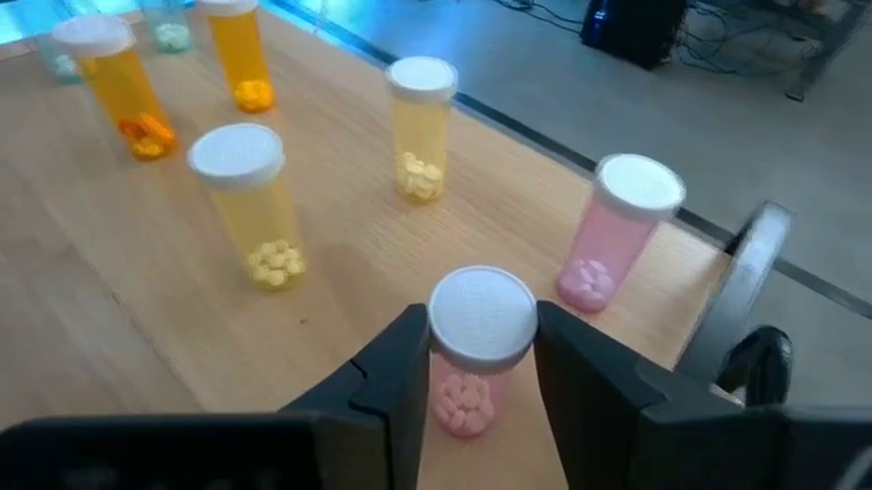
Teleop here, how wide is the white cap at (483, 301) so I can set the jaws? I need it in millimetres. approximately 24 millimetres
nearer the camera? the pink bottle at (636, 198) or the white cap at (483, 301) the white cap
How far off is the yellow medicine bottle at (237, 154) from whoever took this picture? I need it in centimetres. approximately 13.5 centimetres
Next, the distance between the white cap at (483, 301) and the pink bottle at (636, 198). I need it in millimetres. approximately 63 millimetres
